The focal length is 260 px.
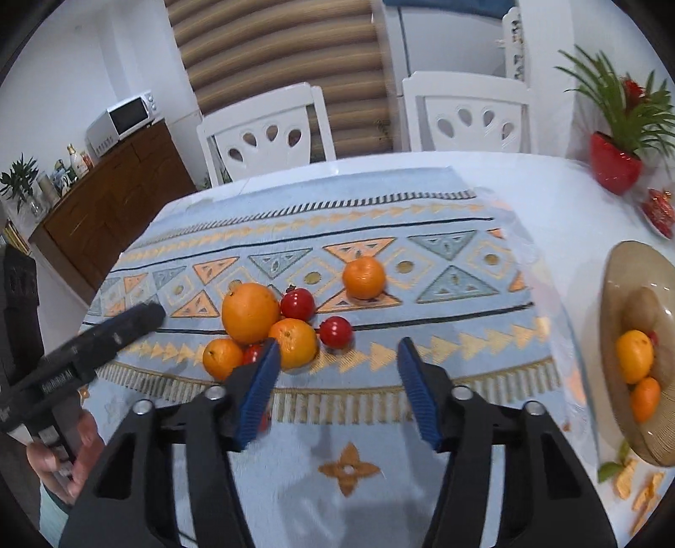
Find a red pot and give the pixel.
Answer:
(614, 162)

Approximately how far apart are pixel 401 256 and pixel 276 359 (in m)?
0.205

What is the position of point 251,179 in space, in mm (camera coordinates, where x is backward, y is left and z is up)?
(-544, 196, 225)

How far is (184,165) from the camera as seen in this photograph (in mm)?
1558

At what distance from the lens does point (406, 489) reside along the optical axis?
139 millimetres

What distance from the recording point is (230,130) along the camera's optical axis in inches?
23.40

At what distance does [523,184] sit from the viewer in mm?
363

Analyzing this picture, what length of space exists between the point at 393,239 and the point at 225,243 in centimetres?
24.2

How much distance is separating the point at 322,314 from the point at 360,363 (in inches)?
2.57

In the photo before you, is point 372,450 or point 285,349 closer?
point 372,450

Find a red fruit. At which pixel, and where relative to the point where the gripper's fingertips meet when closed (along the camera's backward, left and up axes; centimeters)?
(336, 331), offset (-8.9, 0.2, -0.9)

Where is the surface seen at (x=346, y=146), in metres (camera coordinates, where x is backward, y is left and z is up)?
(-1.651, -0.065, 0.917)

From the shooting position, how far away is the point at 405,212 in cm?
32.6

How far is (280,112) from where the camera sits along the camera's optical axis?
57.2 centimetres

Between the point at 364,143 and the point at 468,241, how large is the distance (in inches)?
63.22

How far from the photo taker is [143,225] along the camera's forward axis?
1227 millimetres

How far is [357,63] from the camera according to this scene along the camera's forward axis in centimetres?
121.0

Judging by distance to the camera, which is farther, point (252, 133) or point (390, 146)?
point (390, 146)

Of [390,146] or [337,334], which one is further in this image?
[390,146]

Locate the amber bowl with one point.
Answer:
[633, 270]
